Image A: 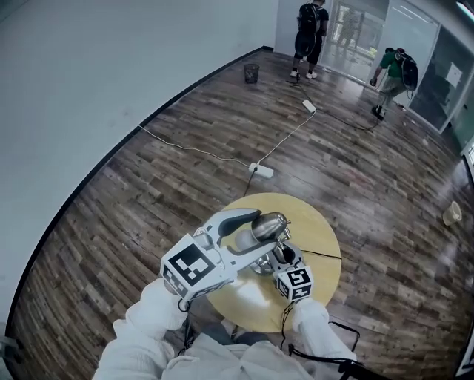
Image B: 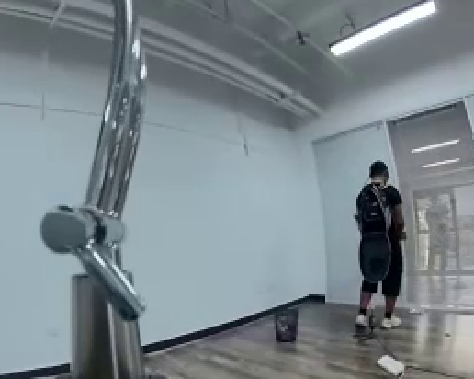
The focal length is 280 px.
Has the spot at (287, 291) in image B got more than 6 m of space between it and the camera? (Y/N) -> N
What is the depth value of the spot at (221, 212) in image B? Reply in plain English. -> The depth of the spot at (221, 212) in image B is 3.25 m.
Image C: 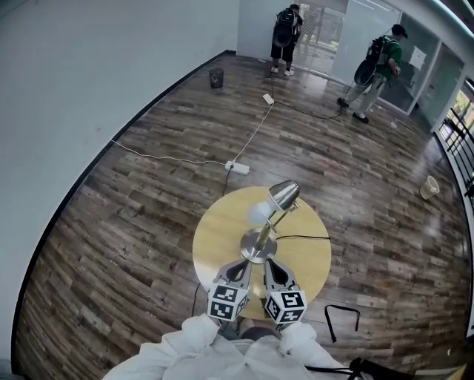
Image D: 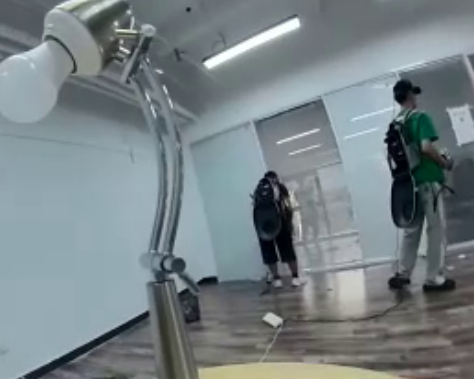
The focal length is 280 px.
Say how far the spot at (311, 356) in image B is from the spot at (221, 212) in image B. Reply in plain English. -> The estimated distance from the spot at (221, 212) in image B to the spot at (311, 356) in image B is 1.72 m.
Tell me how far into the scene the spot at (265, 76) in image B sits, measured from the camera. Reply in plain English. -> The distance from the camera to the spot at (265, 76) in image B comes out to 3.51 m.
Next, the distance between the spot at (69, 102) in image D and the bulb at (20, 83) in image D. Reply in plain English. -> As the crow flies, the spot at (69, 102) in image D to the bulb at (20, 83) in image D is 3.43 m.
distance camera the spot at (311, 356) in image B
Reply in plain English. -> The z-distance from the camera to the spot at (311, 356) in image B is 2.23 m.
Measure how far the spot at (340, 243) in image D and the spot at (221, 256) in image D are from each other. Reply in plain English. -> Measured point to point, the spot at (340, 243) in image D and the spot at (221, 256) in image D are 1.87 m apart.
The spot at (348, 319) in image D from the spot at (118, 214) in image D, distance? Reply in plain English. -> As the crow flies, the spot at (348, 319) in image D to the spot at (118, 214) in image D is 2.61 m.
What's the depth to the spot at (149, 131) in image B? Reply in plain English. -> The camera sees the spot at (149, 131) in image B at a depth of 2.76 m.
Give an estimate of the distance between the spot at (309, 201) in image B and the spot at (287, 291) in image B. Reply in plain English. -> The segment joining the spot at (309, 201) in image B and the spot at (287, 291) in image B has a length of 1.51 m.
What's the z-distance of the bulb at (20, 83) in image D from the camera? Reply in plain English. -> Judging by eye, the bulb at (20, 83) in image D is 0.15 m from the camera.
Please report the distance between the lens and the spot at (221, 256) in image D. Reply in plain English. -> The range from the camera to the spot at (221, 256) in image D is 4.78 m.
